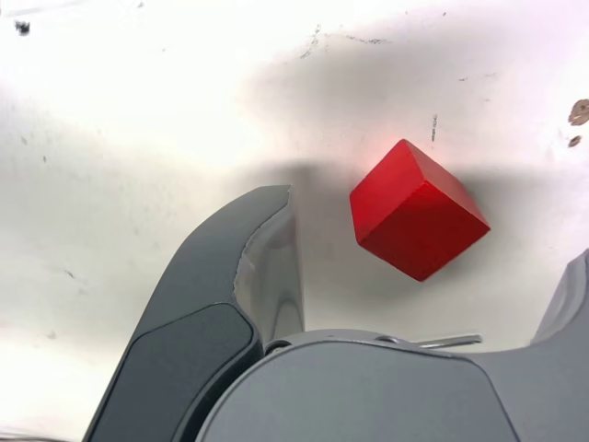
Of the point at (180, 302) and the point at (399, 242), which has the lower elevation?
the point at (399, 242)
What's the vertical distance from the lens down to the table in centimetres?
15.9 cm
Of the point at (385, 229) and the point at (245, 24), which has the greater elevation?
the point at (385, 229)
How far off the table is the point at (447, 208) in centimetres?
4.9 cm
